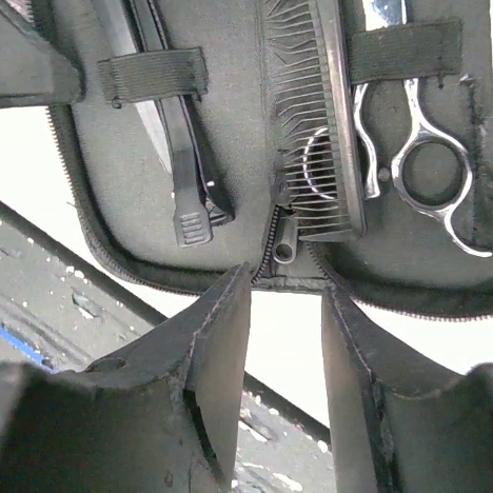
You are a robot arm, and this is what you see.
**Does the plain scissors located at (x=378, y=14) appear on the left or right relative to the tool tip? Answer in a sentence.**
In this image, the plain scissors sit on the gripper's right.

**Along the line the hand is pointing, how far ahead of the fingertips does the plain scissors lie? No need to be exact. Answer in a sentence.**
To be level with the plain scissors, the gripper must still advance 2 inches.

